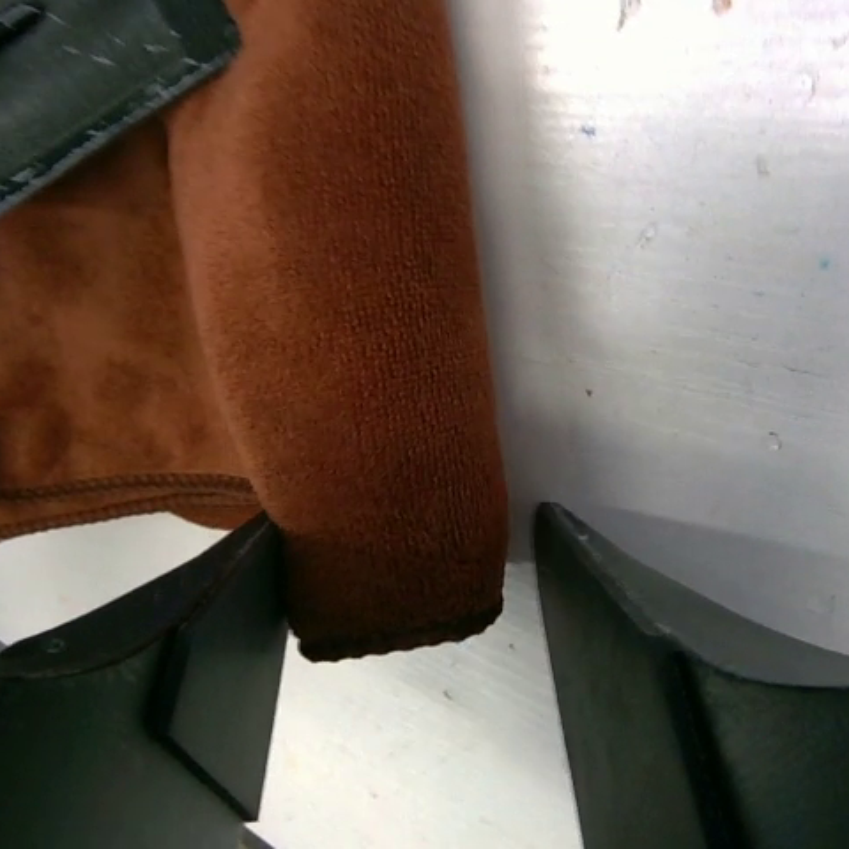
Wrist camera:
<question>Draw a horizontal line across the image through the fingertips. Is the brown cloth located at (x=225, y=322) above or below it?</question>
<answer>Above</answer>
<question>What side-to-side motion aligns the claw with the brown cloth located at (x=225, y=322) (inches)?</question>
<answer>Left: 1.4 inches</answer>
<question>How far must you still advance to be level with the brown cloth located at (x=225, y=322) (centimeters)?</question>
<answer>2.1 centimeters</answer>
